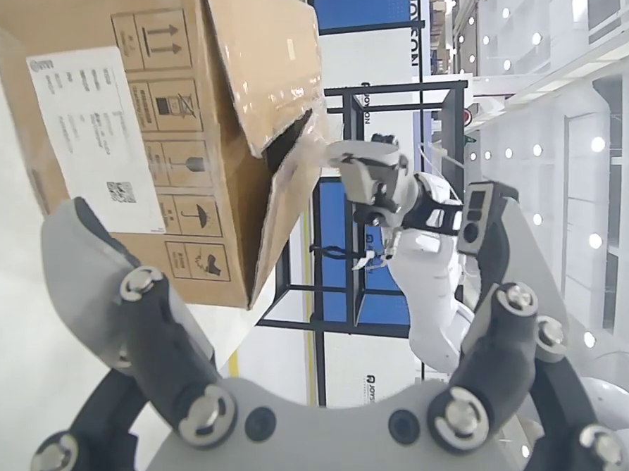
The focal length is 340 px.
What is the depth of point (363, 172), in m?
0.274
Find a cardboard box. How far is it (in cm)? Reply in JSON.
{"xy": [166, 97], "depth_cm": 19.8}
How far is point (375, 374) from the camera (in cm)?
330.9
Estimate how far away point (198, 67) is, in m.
0.187
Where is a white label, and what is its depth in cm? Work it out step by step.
Location: (82, 89)
Opposite edges: (71, 51), (119, 232)
Apparent size = sqrt((119 - 71)^2 + (232 - 51)^2) = 187 px
Actual size ≈ 12.4 cm
Depth = focal length * actual size / apparent size = 340 * 12.4 / 187 = 22.5 cm
